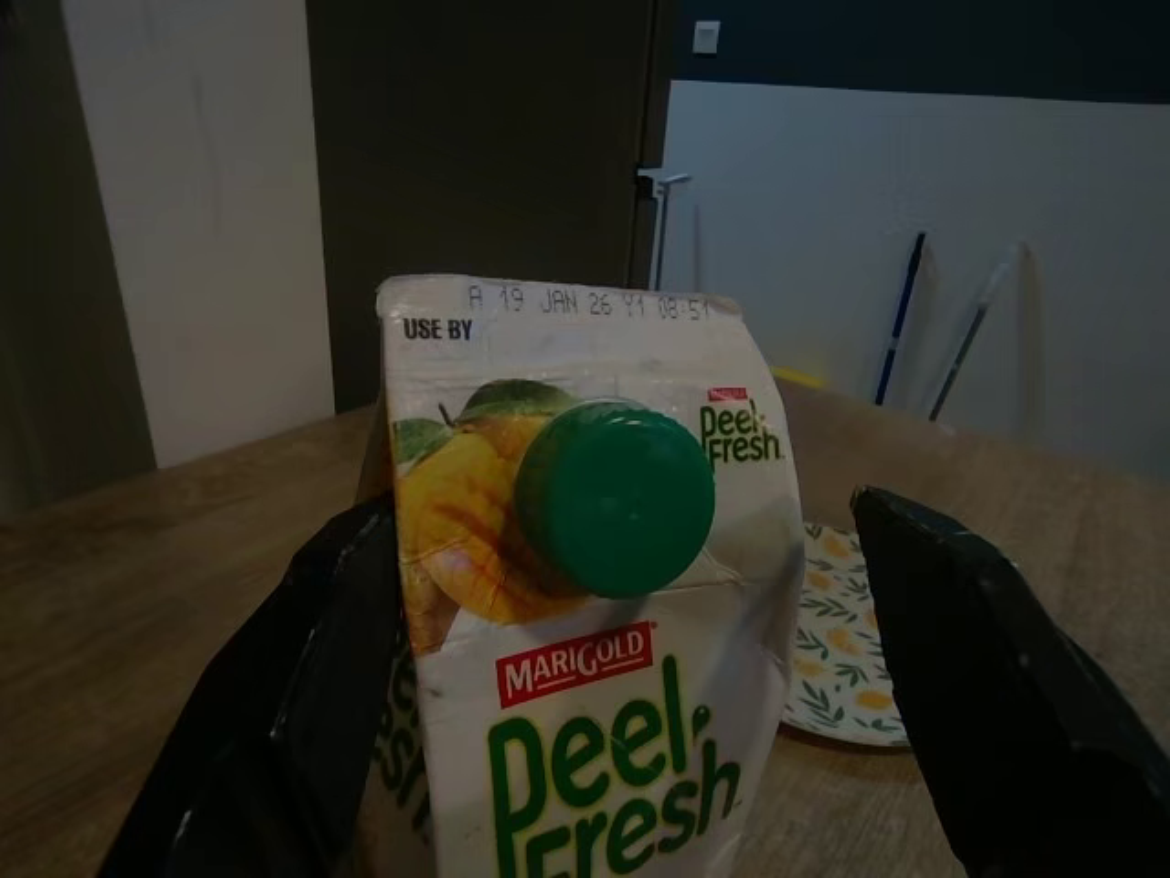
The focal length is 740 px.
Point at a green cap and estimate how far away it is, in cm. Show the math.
Location: (615, 483)
Edge pixels: (539, 432), (694, 558)
Apparent span = sqrt((694 - 539)^2 + (558 - 432)^2) = 200 px
True span: about 2.7 cm
Distance from the camera = focal length * true span / apparent span = 740 * 2.7 / 200 = 10.0 cm
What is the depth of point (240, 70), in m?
0.468
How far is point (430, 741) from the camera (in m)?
0.093
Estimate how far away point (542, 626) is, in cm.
10.1
